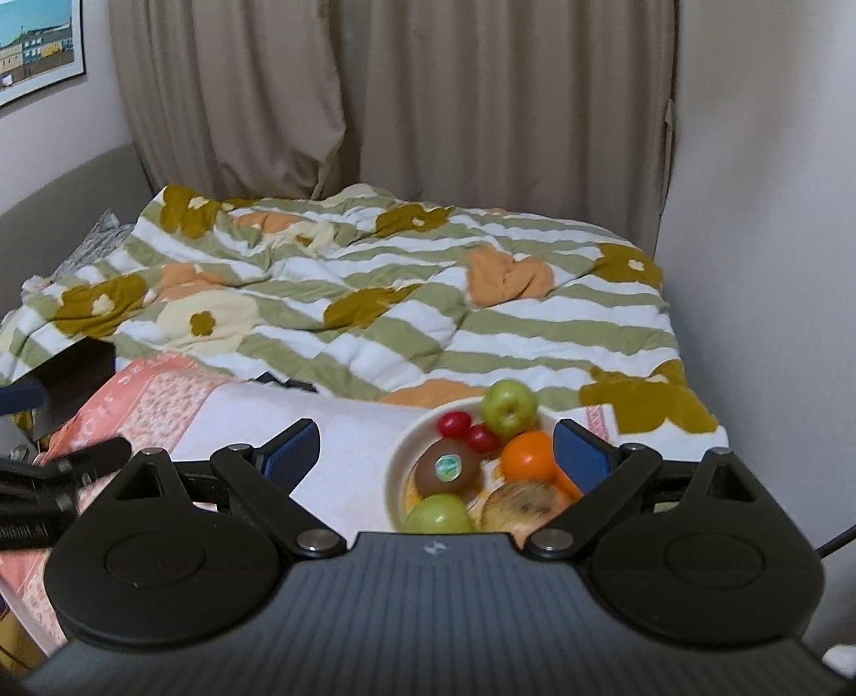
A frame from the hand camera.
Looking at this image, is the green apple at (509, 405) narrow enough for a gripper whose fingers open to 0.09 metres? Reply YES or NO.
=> YES
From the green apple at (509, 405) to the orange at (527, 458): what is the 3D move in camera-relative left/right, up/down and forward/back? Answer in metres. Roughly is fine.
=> 0.01 metres to the right, 0.04 metres down and 0.02 metres back
